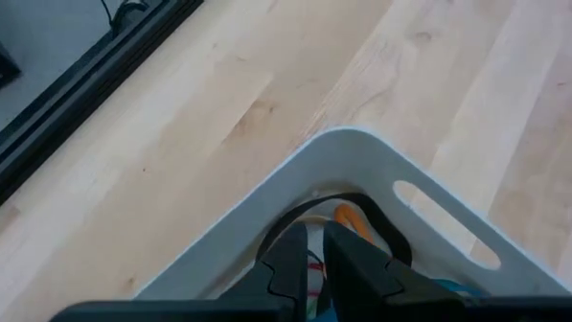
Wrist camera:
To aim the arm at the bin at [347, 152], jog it 22 mm right and 12 mm up.
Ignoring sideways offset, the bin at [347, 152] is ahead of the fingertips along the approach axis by 55 mm.
